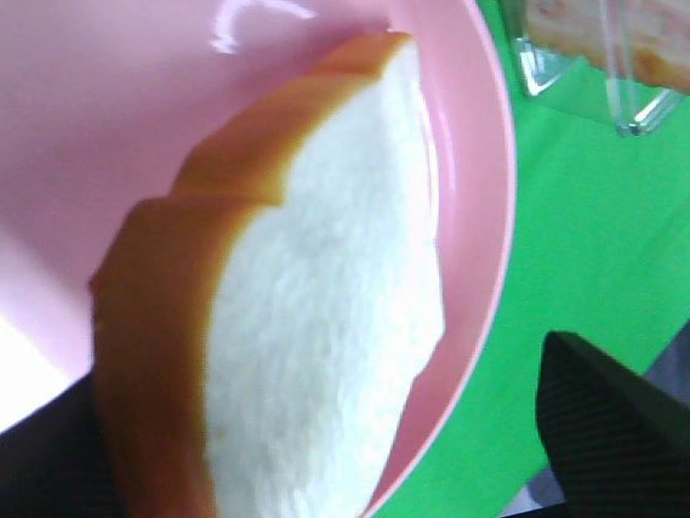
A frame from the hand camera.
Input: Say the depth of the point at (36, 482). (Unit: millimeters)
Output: 74 millimeters
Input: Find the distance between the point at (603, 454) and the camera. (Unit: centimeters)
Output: 9.7 centimeters
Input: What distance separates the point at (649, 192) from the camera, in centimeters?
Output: 33.8 centimeters
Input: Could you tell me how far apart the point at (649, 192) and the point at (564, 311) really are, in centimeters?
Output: 8.8 centimeters
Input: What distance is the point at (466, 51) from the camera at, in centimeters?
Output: 18.0 centimeters
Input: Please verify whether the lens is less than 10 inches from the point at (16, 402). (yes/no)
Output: yes
